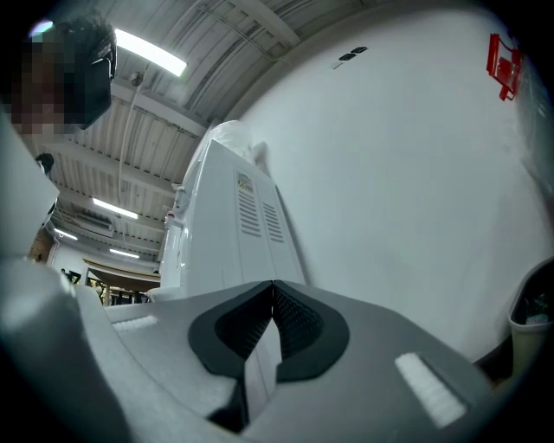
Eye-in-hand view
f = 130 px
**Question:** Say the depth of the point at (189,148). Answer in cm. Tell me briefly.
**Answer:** It's about 204.9 cm away.

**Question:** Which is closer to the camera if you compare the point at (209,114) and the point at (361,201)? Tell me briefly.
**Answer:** Going with the point at (361,201).

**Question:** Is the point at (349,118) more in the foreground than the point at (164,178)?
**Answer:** Yes.

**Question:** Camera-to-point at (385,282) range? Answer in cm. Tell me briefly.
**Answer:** The point at (385,282) sits about 19.2 cm away.

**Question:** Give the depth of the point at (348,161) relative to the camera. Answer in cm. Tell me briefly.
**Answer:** 32.9 cm, roughly.

